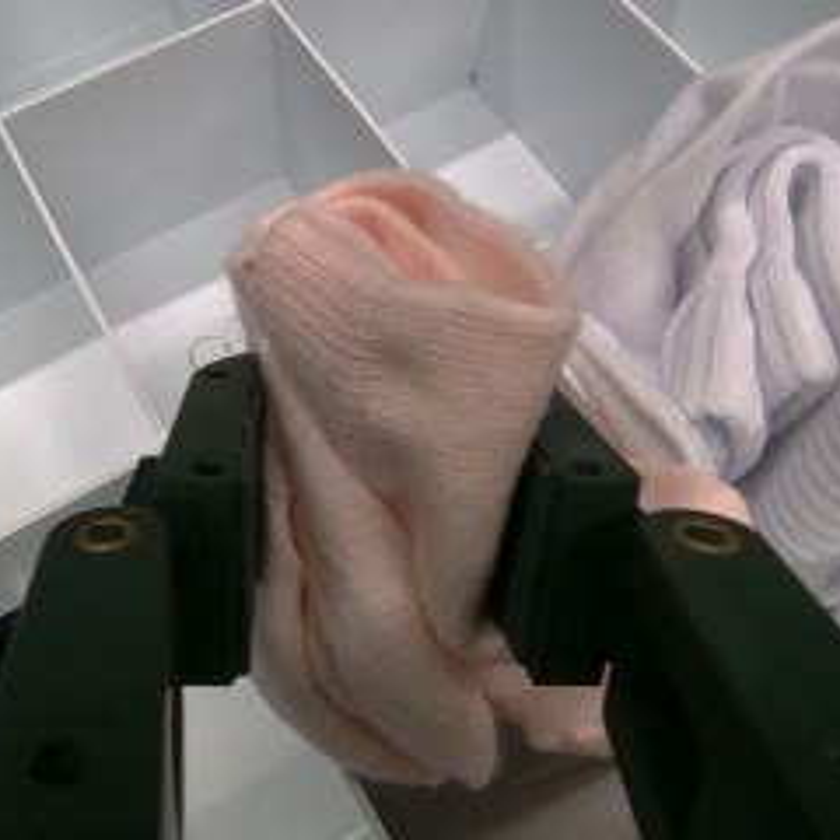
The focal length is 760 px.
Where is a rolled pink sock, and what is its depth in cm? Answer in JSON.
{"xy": [393, 316], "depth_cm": 7.9}
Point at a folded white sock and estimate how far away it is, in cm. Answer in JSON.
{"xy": [831, 299], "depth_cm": 11.0}
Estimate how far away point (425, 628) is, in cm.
9.1
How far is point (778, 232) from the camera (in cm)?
11.6
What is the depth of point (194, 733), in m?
0.15
